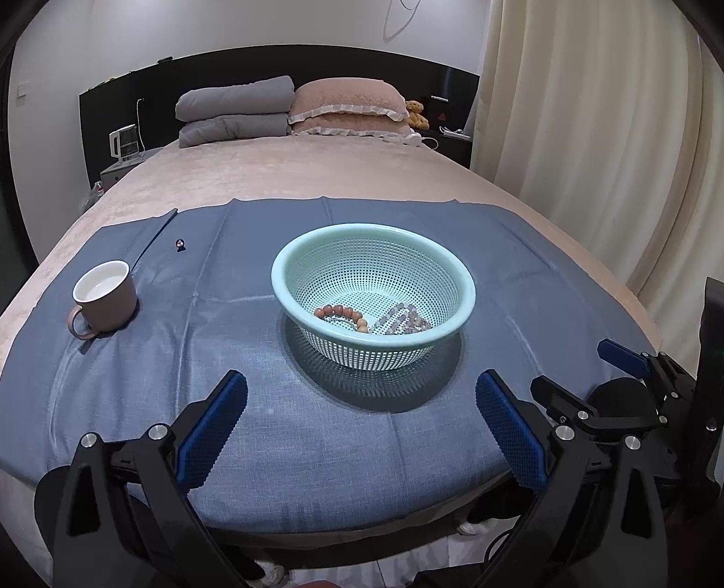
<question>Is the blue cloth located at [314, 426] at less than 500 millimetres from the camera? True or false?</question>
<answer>true</answer>
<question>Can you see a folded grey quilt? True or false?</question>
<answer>true</answer>
